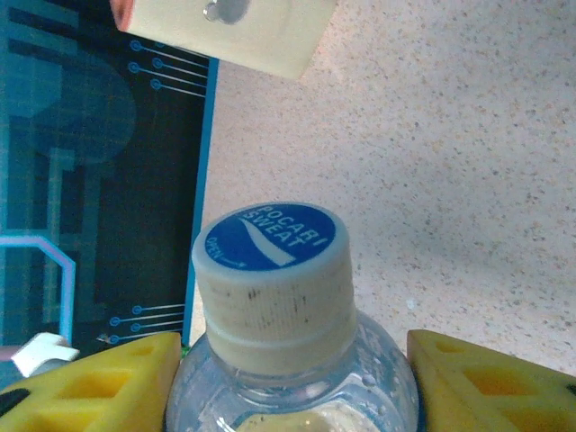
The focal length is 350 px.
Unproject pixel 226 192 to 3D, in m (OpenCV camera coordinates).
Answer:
(-0.104, -0.045, 0.581)

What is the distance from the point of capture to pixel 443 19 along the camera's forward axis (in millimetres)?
282

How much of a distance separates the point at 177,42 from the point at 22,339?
1.803ft

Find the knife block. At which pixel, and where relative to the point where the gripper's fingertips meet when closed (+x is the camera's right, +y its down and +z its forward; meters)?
(235, 31), offset (-0.056, -0.225, 0.263)

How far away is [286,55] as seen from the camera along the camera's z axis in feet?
1.31

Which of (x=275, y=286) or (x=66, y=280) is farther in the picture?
(x=66, y=280)

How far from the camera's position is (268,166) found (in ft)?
1.58

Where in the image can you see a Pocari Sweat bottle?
[270,261]

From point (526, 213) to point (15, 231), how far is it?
0.67 m

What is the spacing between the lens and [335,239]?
6.7cm

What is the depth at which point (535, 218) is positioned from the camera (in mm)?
226

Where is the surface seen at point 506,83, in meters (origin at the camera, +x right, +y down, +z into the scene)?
(0.151, -0.095, 0.243)

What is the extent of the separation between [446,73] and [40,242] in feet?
2.05

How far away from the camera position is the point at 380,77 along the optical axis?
0.33 m

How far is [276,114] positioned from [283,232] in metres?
0.42

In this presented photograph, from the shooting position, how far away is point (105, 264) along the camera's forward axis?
0.63 meters

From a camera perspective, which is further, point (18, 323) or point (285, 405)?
point (18, 323)

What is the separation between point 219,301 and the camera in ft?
0.21

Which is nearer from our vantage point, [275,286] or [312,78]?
[275,286]
